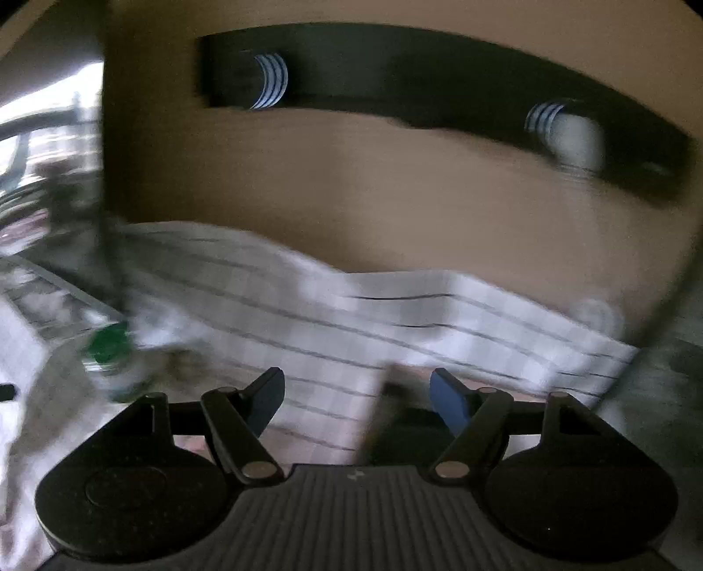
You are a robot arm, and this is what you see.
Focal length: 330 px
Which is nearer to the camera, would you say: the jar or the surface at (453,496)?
The surface at (453,496)
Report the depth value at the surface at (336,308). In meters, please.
~0.352 meters
